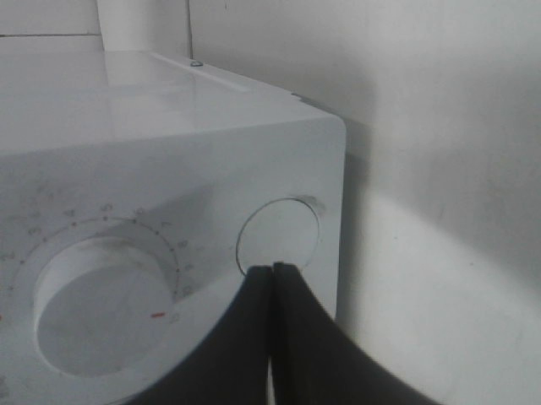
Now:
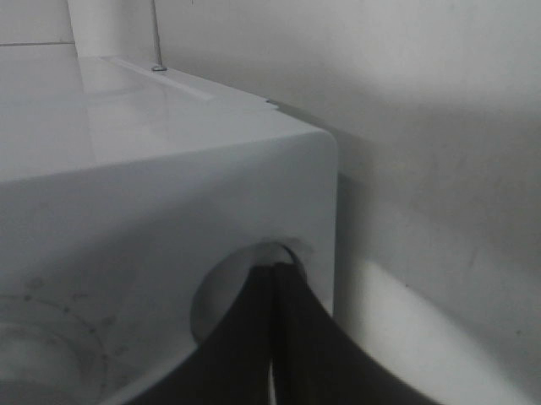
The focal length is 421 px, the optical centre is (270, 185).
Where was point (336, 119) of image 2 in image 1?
[345, 109]
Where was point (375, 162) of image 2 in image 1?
[373, 142]
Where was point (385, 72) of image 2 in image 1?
[383, 74]
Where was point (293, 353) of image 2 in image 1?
on the gripper
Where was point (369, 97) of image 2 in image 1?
[370, 92]
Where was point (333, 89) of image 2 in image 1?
[343, 86]
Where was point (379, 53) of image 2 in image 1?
[379, 59]
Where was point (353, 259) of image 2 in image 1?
[354, 219]
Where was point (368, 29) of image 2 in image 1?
[372, 40]
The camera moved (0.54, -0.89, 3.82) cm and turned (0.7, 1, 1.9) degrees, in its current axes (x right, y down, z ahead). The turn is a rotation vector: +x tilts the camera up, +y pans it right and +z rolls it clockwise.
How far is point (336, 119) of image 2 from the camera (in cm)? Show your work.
In image 1: (345, 109)
Lens distortion: small
Without the rotation = (345, 109) rotated by (-0.7, -1, -1.9) degrees = (335, 112)
Disparity in y = 112 − 119 = -7 px, too small to triangulate
Estimated depth ≈ 13.2 cm
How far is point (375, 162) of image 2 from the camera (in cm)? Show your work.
In image 1: (373, 142)
Lens distortion: small
Without the rotation = (373, 142) rotated by (-0.7, -1, -1.9) degrees = (364, 144)
Disparity in y = 144 − 162 = -18 px
Pixels from centre = 144 − 185 = -41 px
Depth = (focal length × move down − pixels from centre × move ahead) / disparity = (421 × (-0.89) − (-41) × 3.82) / (-18) = (-374.69 − (-156.62)) / (-18) = -218.07 / (-18) = 12.1 cm
